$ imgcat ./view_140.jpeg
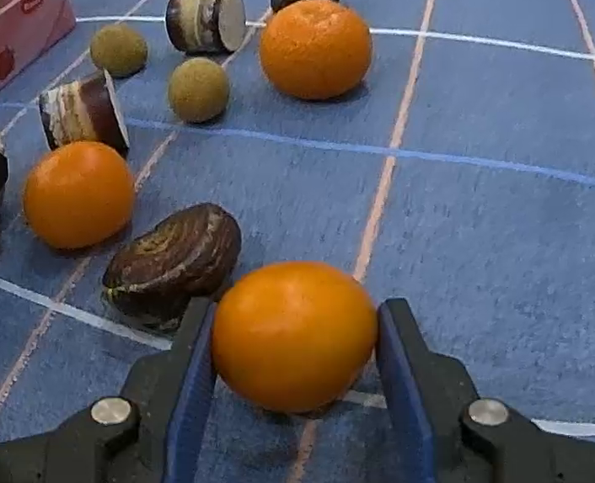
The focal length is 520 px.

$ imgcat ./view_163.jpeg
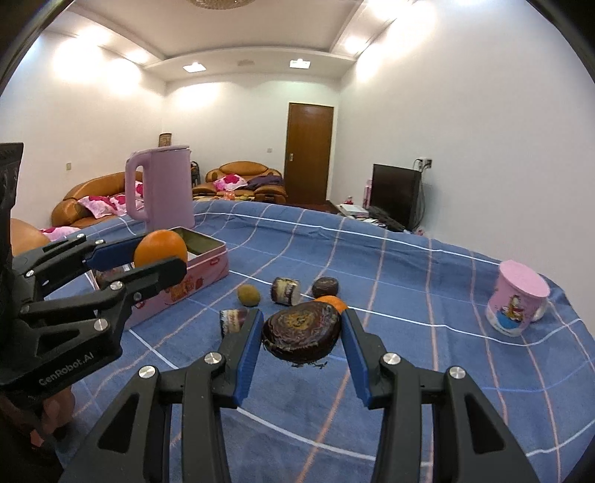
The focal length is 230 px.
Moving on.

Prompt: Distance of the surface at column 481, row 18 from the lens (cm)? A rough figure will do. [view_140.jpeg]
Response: 25

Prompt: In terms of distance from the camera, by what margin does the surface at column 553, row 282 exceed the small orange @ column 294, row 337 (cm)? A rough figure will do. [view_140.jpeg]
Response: 4

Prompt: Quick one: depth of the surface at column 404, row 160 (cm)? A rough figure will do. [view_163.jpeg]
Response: 176

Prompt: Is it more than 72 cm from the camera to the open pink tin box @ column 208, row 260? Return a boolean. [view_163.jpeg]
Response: false

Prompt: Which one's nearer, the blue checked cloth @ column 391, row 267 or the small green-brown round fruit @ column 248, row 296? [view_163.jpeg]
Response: small green-brown round fruit

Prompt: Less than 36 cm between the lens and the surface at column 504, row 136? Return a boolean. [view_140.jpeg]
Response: true

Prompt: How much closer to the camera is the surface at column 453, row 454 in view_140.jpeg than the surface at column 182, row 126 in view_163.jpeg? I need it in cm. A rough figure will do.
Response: 351

